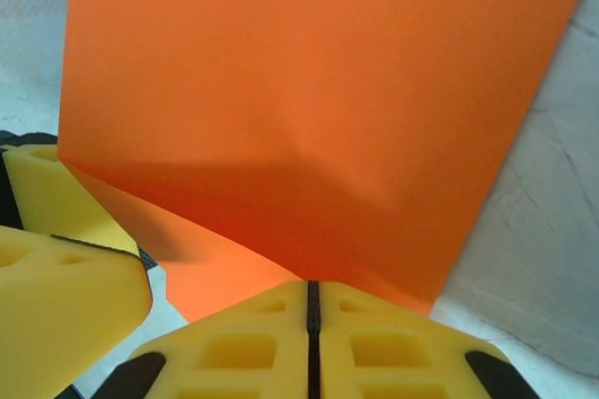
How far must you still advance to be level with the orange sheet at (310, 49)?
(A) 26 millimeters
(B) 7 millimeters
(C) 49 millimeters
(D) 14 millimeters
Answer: A
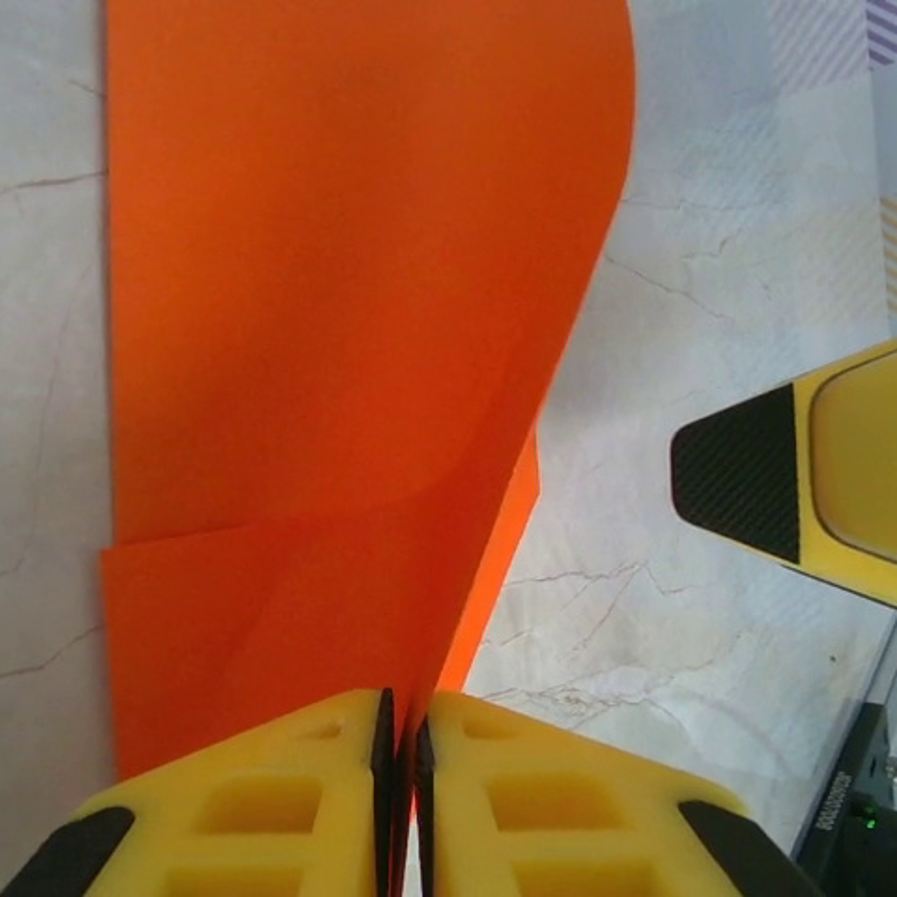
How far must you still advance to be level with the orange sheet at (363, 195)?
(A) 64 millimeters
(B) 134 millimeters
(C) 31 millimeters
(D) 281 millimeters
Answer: A
